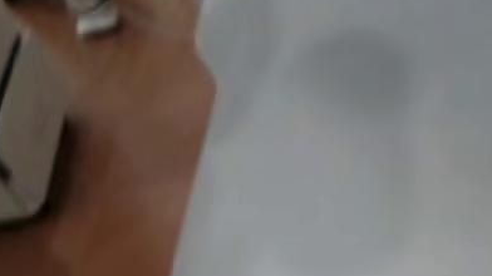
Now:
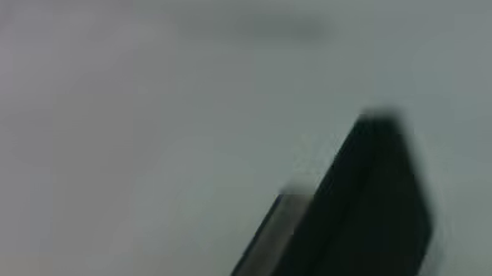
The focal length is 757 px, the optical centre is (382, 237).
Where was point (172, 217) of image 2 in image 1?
out of view
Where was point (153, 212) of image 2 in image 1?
out of view
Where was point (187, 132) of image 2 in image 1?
out of view
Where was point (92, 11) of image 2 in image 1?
out of view
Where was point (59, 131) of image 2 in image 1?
out of view
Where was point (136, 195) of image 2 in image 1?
out of view
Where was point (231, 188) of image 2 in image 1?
out of view
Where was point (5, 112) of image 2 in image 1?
out of view
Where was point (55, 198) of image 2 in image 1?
out of view
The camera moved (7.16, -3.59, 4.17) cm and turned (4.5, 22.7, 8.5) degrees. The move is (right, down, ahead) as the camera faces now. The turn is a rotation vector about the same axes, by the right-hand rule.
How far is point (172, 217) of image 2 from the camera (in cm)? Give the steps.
In image 1: out of view, so can't triangulate
Depth: about 37.9 cm
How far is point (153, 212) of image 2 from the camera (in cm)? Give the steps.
In image 1: out of view, so can't triangulate
Depth: about 37.9 cm
